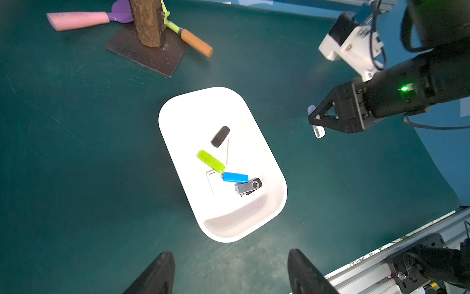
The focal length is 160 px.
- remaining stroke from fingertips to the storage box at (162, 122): 188 millimetres
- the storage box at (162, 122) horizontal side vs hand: left
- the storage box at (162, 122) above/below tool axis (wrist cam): 13 millimetres up
